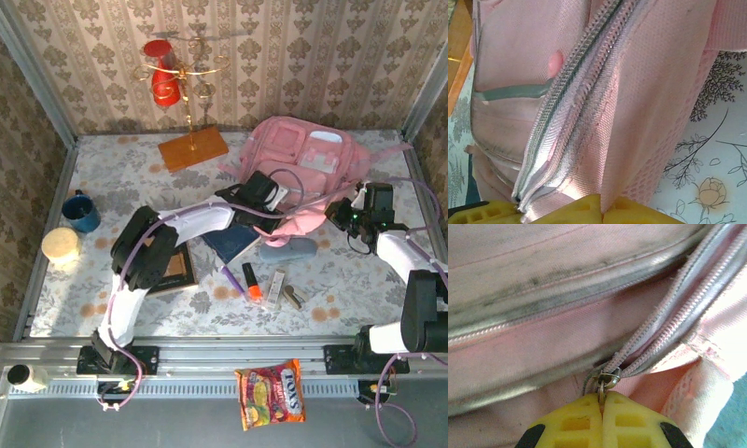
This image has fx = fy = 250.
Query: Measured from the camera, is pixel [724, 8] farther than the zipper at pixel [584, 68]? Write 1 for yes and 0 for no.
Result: 1
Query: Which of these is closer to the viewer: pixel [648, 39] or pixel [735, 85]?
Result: Pixel [648, 39].
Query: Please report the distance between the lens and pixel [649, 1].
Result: 0.091 m.
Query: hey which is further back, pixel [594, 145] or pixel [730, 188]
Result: Pixel [730, 188].
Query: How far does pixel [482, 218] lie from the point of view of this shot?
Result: 0.195 m.
